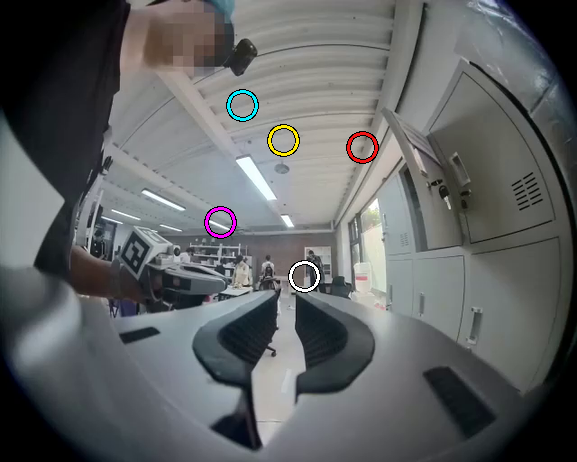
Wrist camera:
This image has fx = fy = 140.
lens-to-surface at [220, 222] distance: 4.47 m
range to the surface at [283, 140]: 1.63 m
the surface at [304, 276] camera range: 4.41 m
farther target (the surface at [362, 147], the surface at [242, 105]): the surface at [362, 147]
